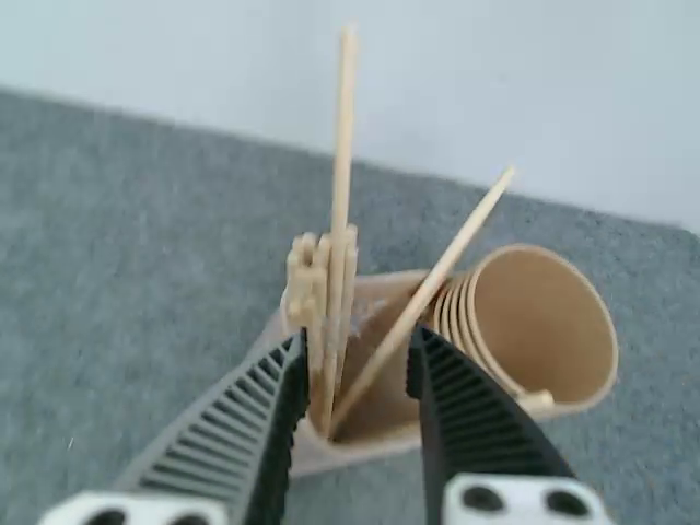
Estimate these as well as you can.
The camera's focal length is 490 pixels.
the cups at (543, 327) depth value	10.1 inches.
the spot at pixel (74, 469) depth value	11.0 inches.
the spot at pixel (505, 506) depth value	2.7 inches.
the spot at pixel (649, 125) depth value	18.8 inches.
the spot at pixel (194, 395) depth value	12.7 inches.
